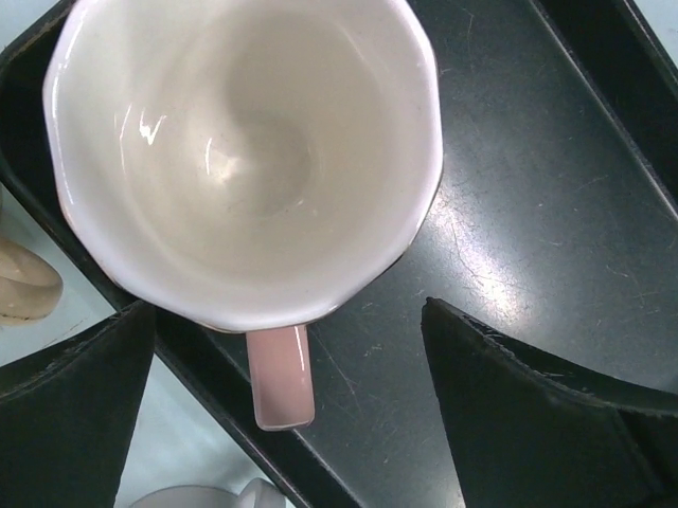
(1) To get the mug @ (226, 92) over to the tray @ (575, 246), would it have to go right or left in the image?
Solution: right
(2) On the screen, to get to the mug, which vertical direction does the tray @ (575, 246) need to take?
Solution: up
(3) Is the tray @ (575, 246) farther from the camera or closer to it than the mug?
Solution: farther
